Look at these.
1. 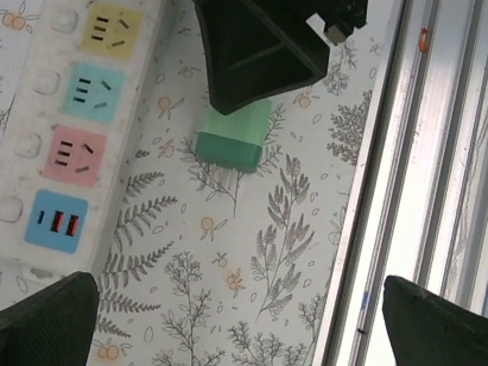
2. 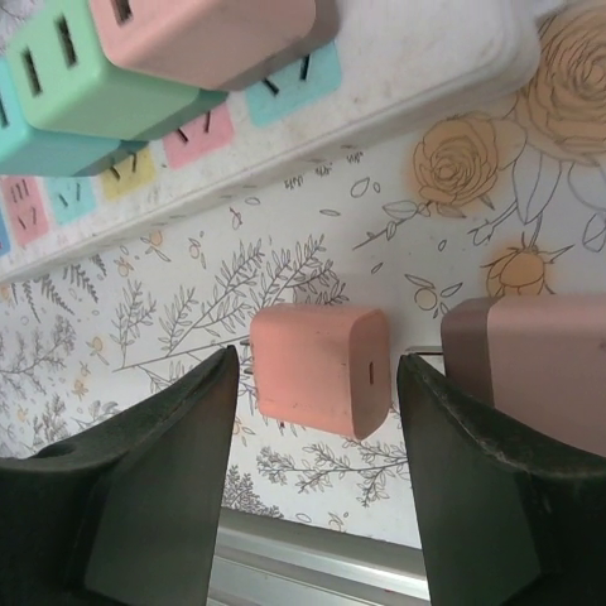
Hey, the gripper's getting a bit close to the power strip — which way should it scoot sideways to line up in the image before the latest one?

Left.

